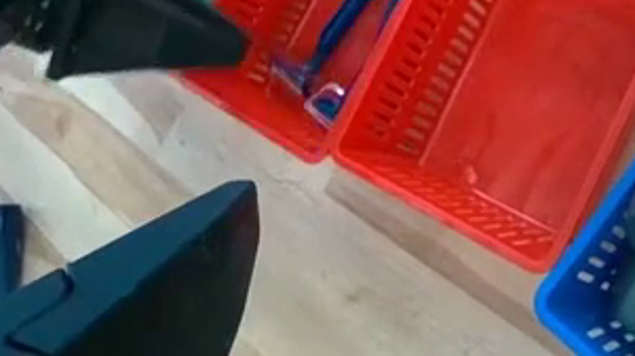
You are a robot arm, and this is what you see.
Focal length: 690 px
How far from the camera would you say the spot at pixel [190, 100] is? Estimated at 0.455 metres.
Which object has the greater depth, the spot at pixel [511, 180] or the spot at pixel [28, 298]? The spot at pixel [511, 180] is the farther one.
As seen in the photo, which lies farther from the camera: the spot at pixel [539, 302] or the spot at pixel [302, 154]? It would be the spot at pixel [302, 154].
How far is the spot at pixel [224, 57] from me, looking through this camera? The camera is 0.320 metres from the spot at pixel [224, 57].
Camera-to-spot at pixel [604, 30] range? About 0.298 metres from the camera.
